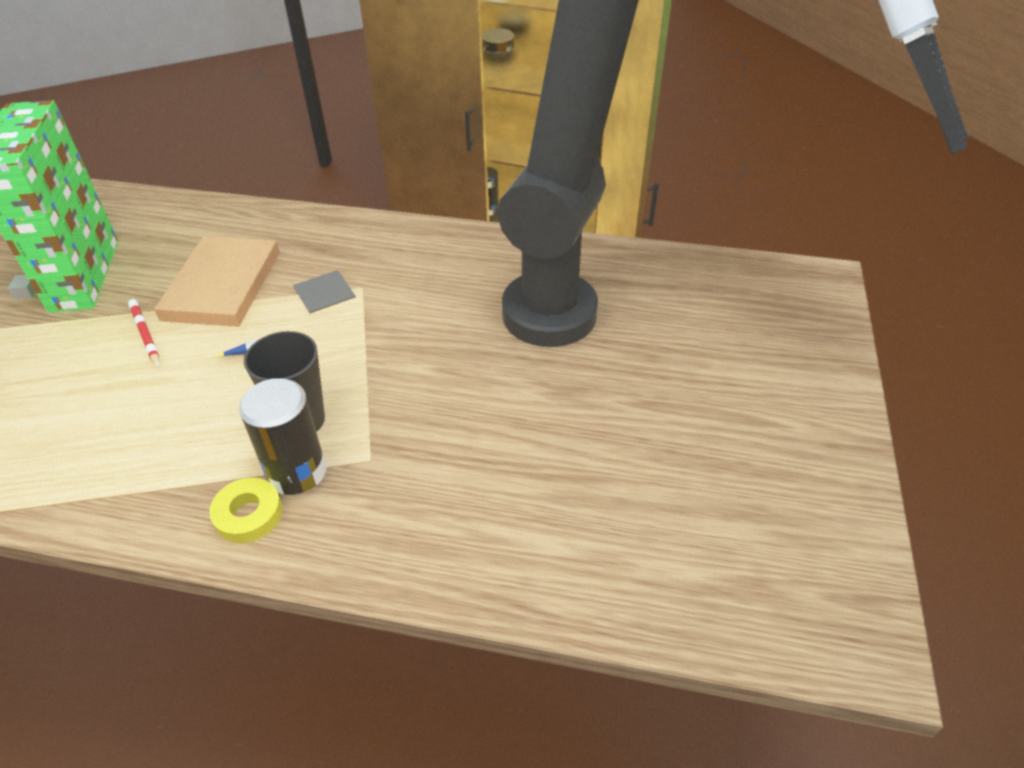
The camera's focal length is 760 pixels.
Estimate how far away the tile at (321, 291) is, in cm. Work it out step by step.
Physical size ≈ 6.5 cm
Edge pixels: (301, 299), (346, 283)
Size in pixels = √((346 - 301)² + (299 - 283)²) = 48 px
Depth = focal length × physical size / size in pixels = 760 × 6.5 / 48 = 102.9 cm
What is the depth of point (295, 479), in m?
0.81
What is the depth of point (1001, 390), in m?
1.94
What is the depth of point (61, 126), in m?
1.03
